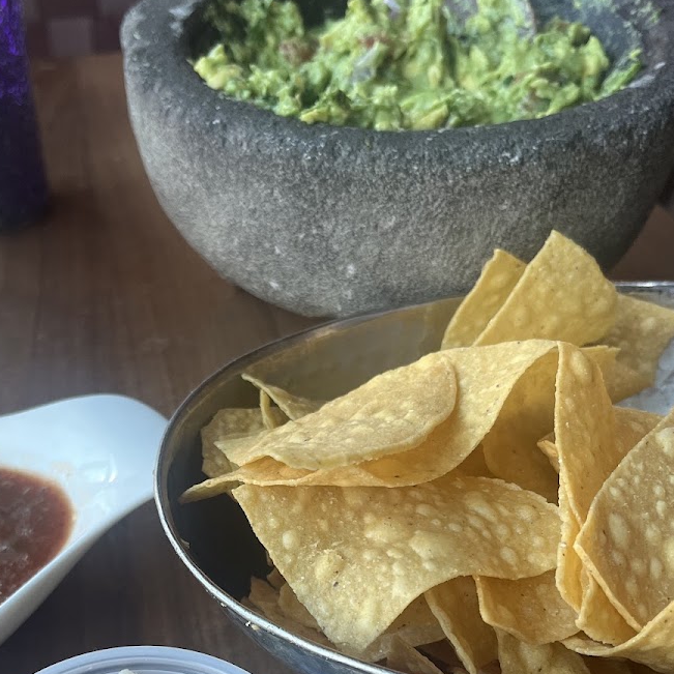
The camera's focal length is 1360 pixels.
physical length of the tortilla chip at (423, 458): 8.5 cm.
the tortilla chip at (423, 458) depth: 29.3 cm.
